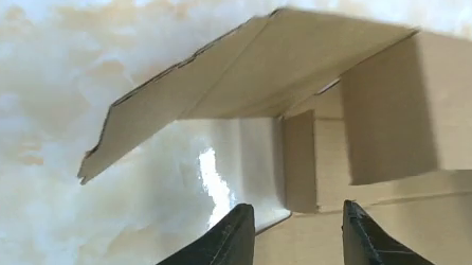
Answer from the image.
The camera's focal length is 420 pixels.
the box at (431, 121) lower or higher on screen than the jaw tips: higher
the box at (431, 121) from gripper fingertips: 56 mm
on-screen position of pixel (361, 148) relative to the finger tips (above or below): above
